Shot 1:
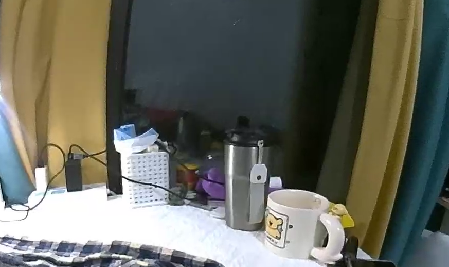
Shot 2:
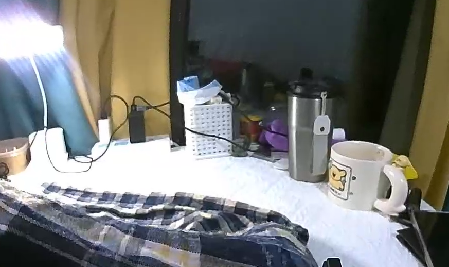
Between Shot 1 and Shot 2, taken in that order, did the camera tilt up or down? down
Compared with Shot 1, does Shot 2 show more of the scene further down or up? down
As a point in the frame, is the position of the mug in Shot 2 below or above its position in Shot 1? above
